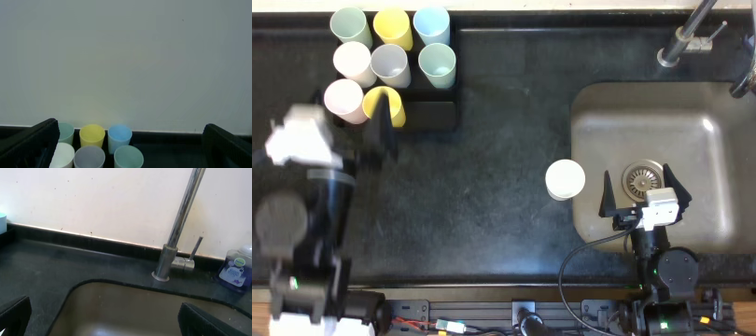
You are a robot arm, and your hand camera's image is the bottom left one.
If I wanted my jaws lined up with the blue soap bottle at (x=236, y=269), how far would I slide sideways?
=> 33.0 cm right, roughly.
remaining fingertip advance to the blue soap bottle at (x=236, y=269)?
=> That'd be 25.8 cm.
